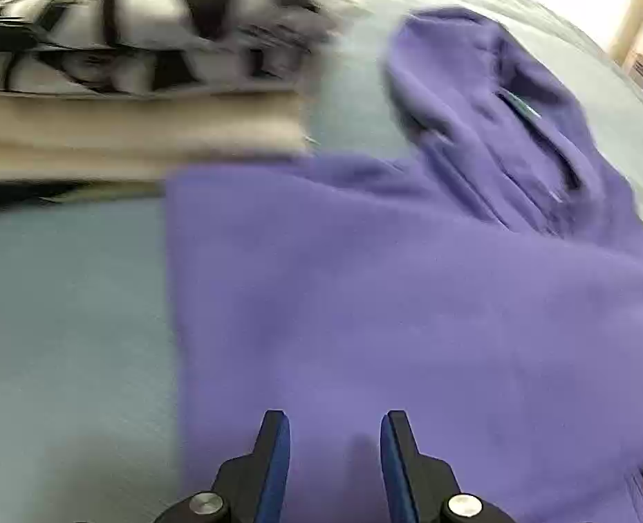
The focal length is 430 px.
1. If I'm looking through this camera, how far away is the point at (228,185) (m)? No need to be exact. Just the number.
0.21
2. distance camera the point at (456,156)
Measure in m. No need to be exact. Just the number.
0.26
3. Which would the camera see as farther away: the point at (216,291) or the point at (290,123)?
point at (290,123)
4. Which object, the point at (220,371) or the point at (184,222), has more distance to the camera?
point at (184,222)
